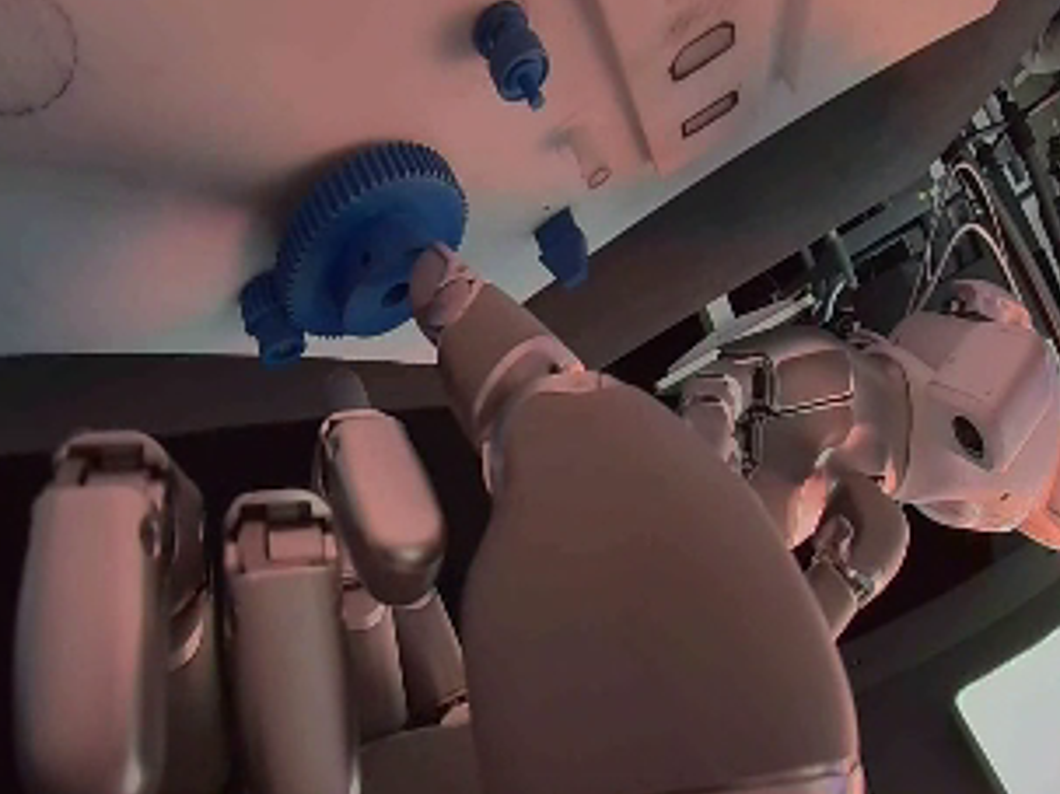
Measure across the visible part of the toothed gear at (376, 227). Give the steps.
True span ≈ 5.8 cm
Edges: (306, 327), (432, 150)
Span in pixels = sqrt((432 - 306)^2 + (327 - 150)^2) = 217 px
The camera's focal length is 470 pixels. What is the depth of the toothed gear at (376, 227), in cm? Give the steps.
Distance from the camera = focal length * true span / span in pixels = 470 * 5.8 / 217 = 12.6 cm
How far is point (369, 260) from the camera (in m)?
0.121
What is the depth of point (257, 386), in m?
0.221
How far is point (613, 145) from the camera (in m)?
0.159
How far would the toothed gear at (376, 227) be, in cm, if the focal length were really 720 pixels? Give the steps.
Distance from the camera = focal length * true span / span in pixels = 720 * 5.8 / 217 = 19.2 cm
